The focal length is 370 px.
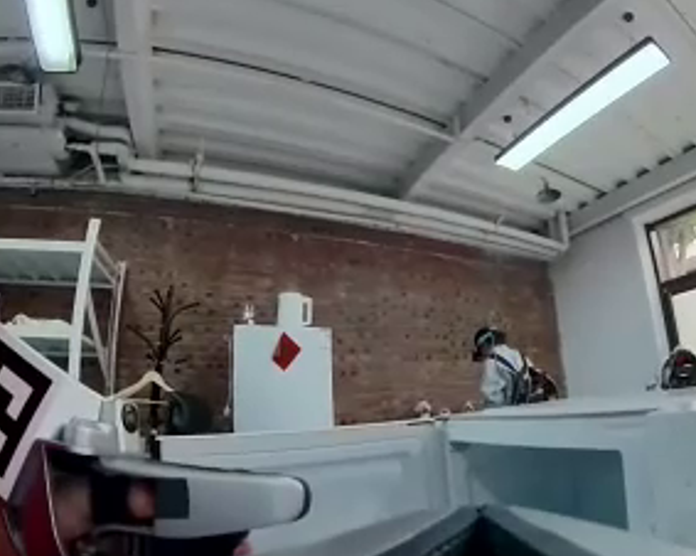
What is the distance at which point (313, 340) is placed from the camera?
78.86 inches

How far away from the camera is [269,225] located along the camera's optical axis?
281.3 cm

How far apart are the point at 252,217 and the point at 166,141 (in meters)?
0.80

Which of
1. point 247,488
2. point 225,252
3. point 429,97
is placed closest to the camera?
point 247,488

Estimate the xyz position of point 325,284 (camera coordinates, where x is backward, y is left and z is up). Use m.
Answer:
(-2.787, 0.162, -0.043)

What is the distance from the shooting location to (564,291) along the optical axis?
127.21 inches

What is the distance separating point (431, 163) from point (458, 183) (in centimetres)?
54.5

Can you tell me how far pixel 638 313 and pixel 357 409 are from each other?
241.0 cm

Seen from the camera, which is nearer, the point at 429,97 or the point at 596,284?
the point at 429,97

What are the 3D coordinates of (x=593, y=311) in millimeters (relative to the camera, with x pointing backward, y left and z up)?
(-2850, -2204, -265)

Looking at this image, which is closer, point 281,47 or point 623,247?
point 281,47

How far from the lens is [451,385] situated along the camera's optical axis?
2790 mm

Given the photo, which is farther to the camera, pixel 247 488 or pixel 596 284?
pixel 596 284

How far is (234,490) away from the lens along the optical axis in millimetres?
169

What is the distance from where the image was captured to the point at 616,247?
8.874ft

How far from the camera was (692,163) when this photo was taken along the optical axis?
1.98 metres

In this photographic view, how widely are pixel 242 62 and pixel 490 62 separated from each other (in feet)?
4.35

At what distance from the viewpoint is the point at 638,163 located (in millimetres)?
2324

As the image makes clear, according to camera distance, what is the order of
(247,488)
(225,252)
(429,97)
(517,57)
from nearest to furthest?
(247,488) < (517,57) < (429,97) < (225,252)

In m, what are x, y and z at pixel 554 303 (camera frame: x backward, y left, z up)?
(-3.379, -2.085, -0.233)

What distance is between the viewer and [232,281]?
2.61 meters

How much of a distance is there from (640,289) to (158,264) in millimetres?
3617

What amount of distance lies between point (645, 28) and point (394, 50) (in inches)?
51.81
